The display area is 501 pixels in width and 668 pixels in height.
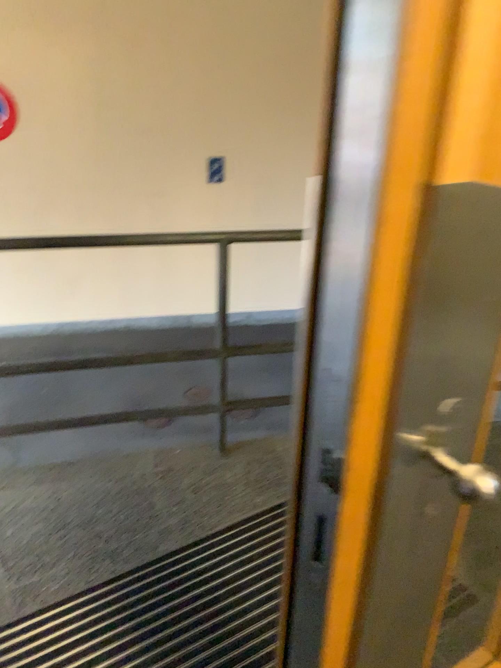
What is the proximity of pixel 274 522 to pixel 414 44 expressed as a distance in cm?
172

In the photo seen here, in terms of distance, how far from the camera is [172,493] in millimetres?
2062

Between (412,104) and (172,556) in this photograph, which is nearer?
(412,104)

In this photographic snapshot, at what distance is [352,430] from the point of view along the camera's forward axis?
0.57 meters

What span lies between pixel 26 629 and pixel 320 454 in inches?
54.1

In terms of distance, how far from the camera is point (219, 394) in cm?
220

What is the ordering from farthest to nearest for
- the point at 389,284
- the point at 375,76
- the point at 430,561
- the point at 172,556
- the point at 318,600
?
1. the point at 172,556
2. the point at 430,561
3. the point at 318,600
4. the point at 389,284
5. the point at 375,76

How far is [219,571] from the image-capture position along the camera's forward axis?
5.69 feet

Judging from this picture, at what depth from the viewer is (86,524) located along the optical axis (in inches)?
75.0

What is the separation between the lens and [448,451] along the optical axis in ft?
2.22

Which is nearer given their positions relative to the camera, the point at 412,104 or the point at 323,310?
the point at 412,104

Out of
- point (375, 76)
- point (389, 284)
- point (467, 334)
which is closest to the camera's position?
point (375, 76)

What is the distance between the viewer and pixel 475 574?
1773 millimetres

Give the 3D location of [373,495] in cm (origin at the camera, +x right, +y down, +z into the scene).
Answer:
(14, 19, 61)

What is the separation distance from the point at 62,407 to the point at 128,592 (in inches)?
109

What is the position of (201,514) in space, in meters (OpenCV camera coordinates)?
(-0.17, 0.66, 1.96)

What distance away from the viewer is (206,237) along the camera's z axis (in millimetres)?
1972

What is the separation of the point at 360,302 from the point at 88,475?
1.86m

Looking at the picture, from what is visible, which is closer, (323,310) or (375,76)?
(375,76)

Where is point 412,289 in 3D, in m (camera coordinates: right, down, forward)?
(0.16, -0.04, 0.53)

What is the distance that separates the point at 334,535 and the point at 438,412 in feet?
0.61

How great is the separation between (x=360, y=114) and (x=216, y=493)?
5.95ft

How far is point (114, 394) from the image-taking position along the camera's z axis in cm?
431
